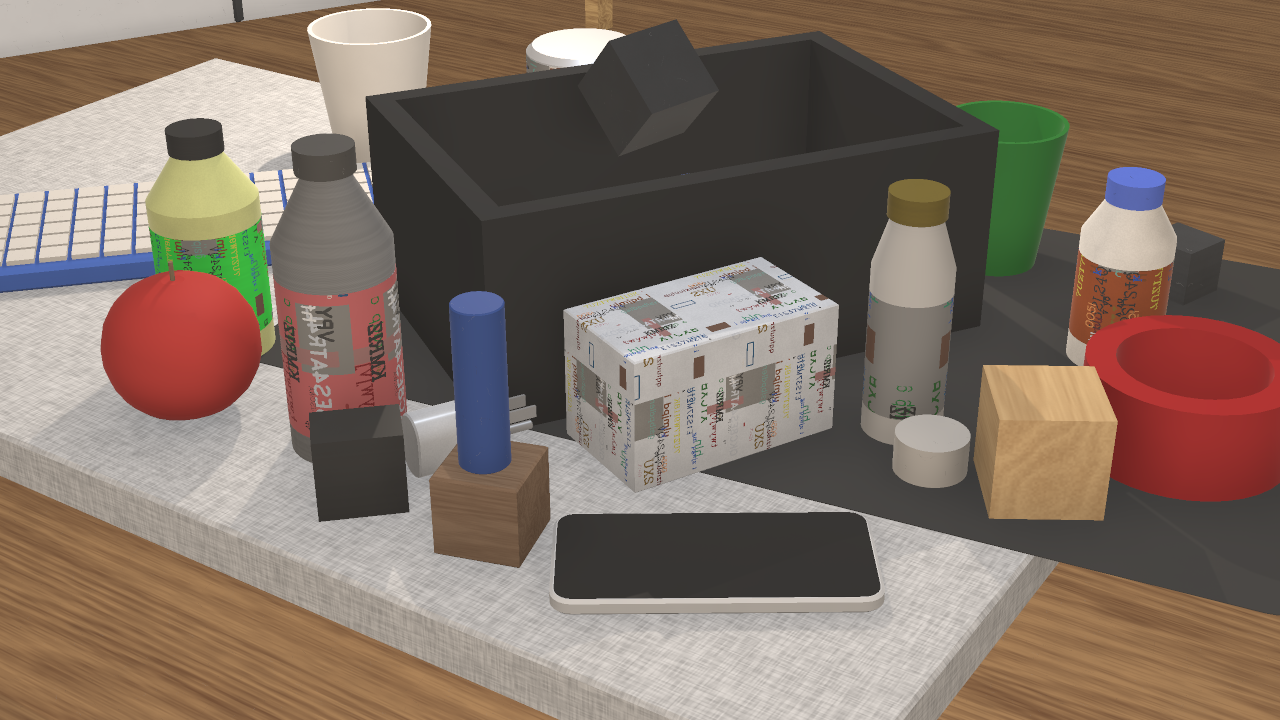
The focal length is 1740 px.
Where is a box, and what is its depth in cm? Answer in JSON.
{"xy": [699, 371], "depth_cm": 83.7}
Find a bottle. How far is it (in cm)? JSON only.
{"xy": [909, 310], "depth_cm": 85.1}
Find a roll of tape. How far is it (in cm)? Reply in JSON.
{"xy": [1186, 429], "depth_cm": 82.3}
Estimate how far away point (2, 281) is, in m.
1.045
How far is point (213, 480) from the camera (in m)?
0.860
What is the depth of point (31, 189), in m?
1.197
